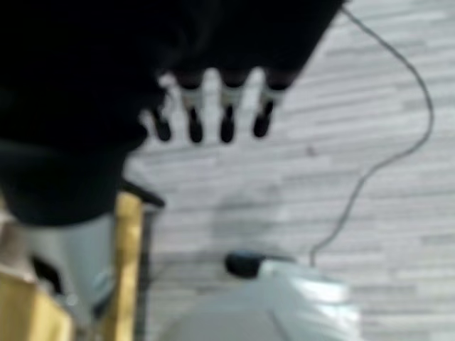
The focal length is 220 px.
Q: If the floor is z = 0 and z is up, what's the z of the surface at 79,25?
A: 57.8 centimetres
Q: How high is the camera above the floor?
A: 62.3 centimetres
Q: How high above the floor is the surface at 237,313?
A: 38.3 centimetres
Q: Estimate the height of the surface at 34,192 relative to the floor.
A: 56.0 centimetres
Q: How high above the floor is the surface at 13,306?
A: 29.8 centimetres
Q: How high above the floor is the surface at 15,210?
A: 55.6 centimetres
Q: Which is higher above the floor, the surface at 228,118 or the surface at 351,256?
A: the surface at 228,118
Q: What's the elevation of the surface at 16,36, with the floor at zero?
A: 58.3 centimetres
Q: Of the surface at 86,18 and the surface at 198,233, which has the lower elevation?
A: the surface at 198,233
